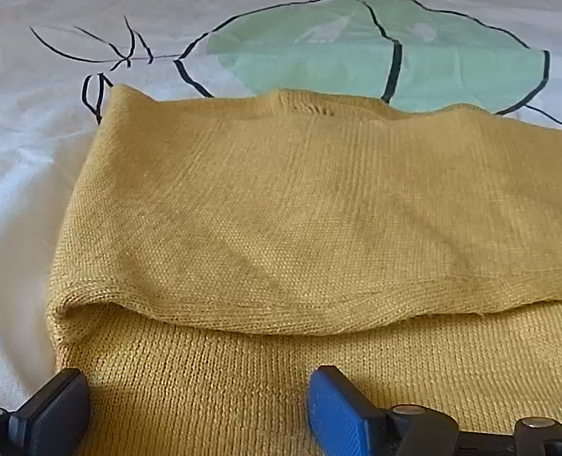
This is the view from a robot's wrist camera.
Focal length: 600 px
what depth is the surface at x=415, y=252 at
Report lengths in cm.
17.7 centimetres.
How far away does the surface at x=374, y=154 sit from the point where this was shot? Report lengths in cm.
22.7 centimetres.
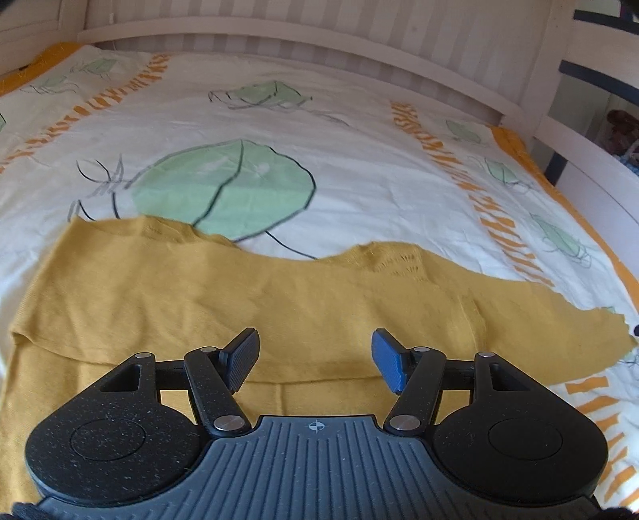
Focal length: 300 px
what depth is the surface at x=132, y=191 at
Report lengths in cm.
28.8 centimetres.
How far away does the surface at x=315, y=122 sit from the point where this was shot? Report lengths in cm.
56.5 centimetres.
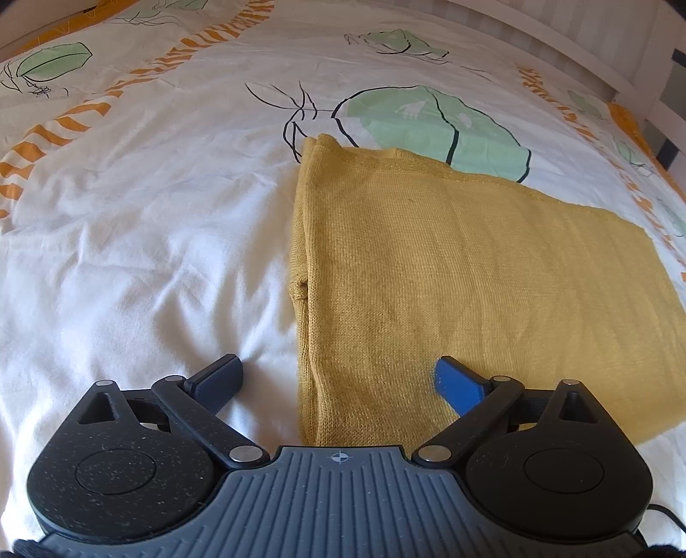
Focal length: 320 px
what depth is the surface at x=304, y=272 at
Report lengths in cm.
15.4 centimetres.
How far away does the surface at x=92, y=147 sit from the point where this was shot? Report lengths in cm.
20.3 centimetres.
